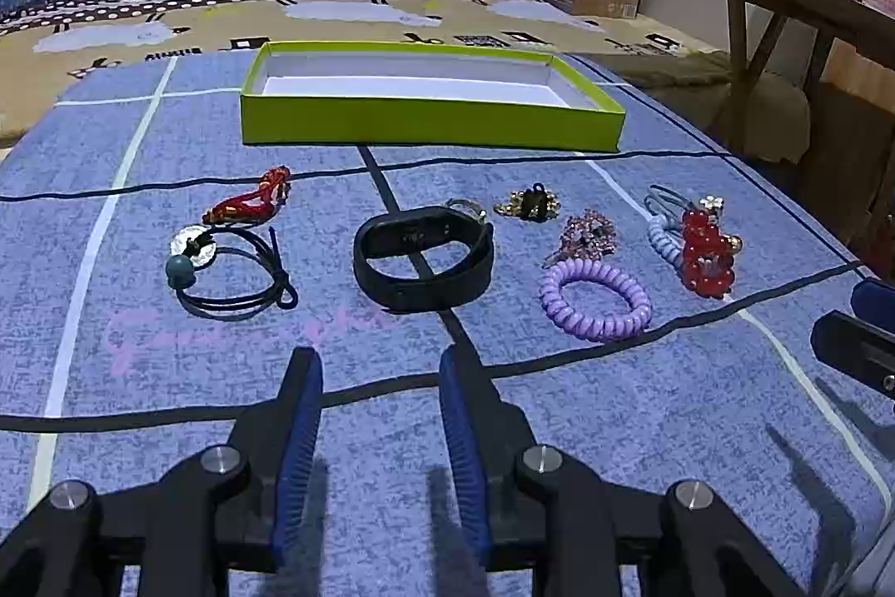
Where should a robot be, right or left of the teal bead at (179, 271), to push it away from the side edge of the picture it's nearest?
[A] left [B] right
[A]
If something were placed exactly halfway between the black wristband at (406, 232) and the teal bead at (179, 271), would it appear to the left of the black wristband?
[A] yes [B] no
[A]
